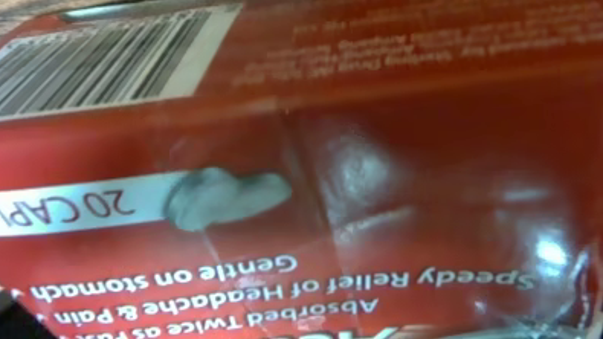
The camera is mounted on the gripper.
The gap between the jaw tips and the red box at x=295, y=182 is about 5.8cm.
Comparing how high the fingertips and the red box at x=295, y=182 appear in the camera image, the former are lower.
